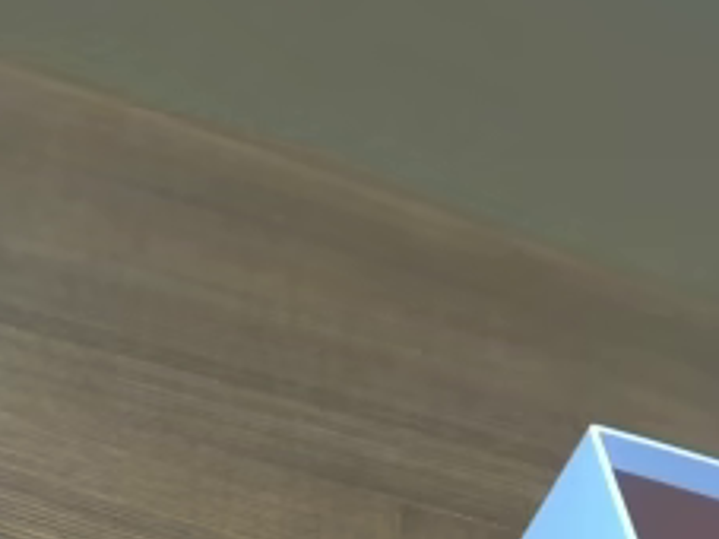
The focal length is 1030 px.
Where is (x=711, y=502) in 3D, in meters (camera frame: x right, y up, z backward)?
(0.109, -0.073, -0.323)

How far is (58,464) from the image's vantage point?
33.9cm

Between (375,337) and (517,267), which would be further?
(517,267)

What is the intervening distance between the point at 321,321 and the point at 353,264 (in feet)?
0.22

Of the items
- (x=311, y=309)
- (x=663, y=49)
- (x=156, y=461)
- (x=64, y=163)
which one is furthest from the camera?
(x=663, y=49)

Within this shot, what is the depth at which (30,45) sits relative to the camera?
59.4cm

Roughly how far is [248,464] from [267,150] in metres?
0.28

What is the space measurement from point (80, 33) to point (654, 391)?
374mm

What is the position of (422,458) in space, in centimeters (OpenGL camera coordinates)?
(2.5, -7.6, -41.6)

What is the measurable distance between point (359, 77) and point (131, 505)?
1.094 feet

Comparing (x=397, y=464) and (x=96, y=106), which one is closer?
(x=397, y=464)

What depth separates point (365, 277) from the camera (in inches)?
20.69

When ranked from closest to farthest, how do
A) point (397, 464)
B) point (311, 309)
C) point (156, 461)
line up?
point (156, 461) → point (397, 464) → point (311, 309)

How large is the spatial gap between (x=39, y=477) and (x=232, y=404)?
90 millimetres

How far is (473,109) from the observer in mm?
608

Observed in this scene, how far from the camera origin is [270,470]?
0.38 metres

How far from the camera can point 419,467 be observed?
0.41 m

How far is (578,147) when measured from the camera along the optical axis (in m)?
0.62

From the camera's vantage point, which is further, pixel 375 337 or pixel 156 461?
pixel 375 337

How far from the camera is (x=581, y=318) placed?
0.58 metres

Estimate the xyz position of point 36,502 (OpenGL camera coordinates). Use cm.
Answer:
(-10.3, -7.4, -32.3)

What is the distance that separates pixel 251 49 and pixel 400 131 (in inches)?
3.94

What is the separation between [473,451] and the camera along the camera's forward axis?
1.422 feet
